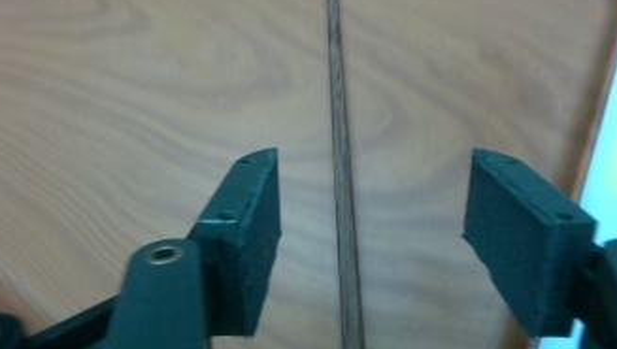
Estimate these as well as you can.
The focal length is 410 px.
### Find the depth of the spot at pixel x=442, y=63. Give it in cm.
About 18.0 cm.

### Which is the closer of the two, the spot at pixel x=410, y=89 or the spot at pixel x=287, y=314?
The spot at pixel x=287, y=314.

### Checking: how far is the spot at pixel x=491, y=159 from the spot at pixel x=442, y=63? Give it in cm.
About 10.2 cm.

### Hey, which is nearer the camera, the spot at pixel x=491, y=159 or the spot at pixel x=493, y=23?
The spot at pixel x=491, y=159.

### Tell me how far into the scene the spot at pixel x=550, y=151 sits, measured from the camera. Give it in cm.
About 15.1 cm.

